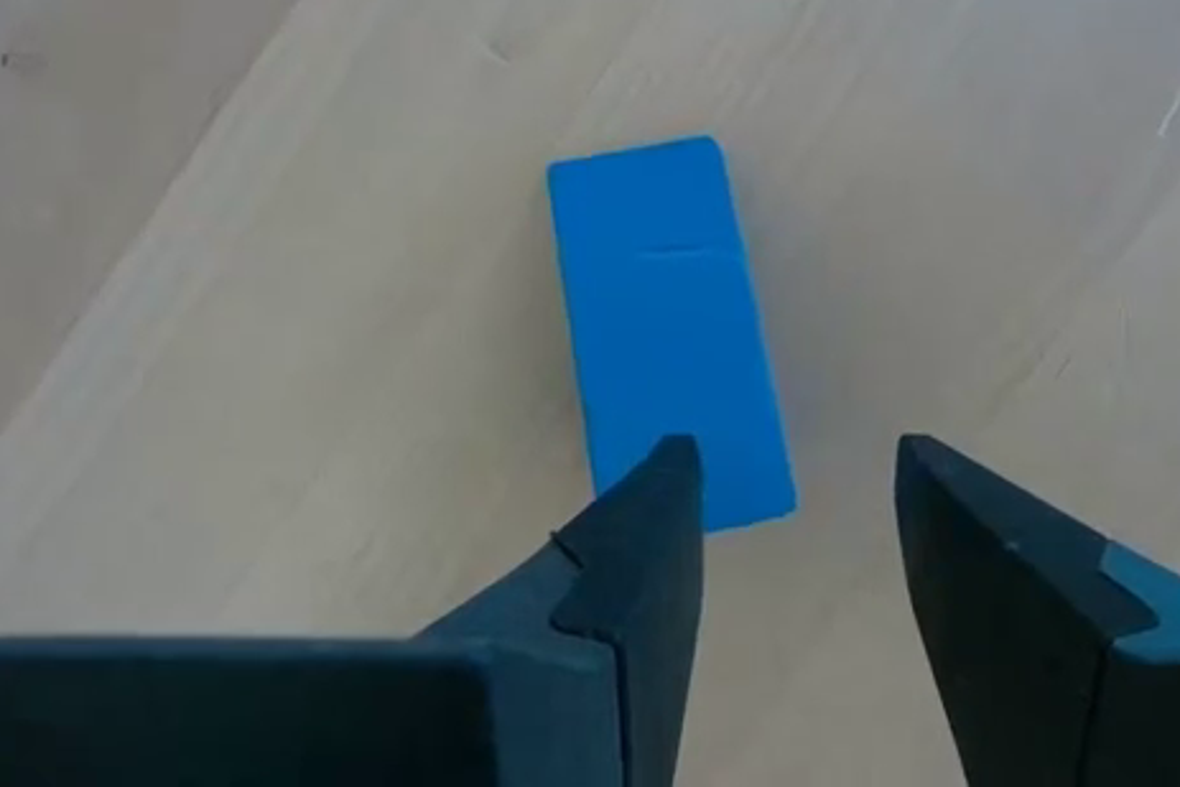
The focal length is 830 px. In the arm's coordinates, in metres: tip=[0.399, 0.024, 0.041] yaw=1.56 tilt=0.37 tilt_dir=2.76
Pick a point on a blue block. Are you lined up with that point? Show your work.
Blue block: pixel (666, 329)
Going straight down, the gripper lands at: (760, 456)
Error right in the image: about -0.015 m
Error up in the image: about 0.020 m
Image right, in the arm's axes = (cos(yaw), sin(yaw)) = (cos(1.56), sin(1.56)) = (0.011, 1.000)
Image up, in the arm's axes = (-sin(yaw), cos(yaw)) = (-1.000, 0.011)
Move = error right * image right + error up * image up = -0.015 * (0.011, 1.000) + 0.020 * (-1.000, 0.011) = (-0.020, -0.015) m
New position = tip + move = (0.399, 0.024) + (-0.020, -0.015) = (0.379, 0.009) m
Length of the move = sqrt((-0.020)^2 + (-0.015)^2) = 0.025 m
Lined up (within 0.02 m)? 0.025 >= 0.02, so no
